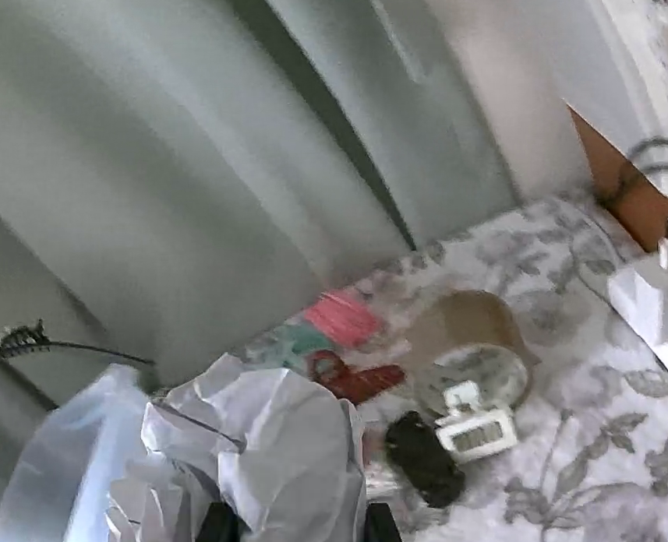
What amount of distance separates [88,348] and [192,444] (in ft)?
1.708

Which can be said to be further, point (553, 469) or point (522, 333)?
point (522, 333)

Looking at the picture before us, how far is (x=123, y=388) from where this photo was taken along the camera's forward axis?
0.353 meters

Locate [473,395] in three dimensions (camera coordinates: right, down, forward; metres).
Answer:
(0.094, 0.079, 0.303)

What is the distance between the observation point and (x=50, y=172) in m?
0.417

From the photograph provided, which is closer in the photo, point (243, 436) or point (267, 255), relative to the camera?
point (243, 436)

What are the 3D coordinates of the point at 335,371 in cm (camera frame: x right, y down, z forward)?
(0.2, 9.3, 44.0)

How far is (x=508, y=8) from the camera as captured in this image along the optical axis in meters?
0.364

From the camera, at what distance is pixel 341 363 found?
1.438ft

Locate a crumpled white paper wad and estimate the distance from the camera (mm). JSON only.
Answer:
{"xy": [277, 465], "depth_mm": 101}

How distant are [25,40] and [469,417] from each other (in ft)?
1.607

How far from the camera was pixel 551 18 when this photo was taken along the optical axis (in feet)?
0.989

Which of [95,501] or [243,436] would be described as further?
[95,501]

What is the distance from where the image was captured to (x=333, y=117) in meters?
0.427

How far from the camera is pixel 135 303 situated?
1.749ft

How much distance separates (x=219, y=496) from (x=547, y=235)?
42.0cm

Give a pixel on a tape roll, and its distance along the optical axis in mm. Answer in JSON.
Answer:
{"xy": [475, 340], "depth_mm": 292}

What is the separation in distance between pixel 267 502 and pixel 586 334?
12.50 inches

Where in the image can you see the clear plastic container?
(82,465)

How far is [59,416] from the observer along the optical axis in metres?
0.422
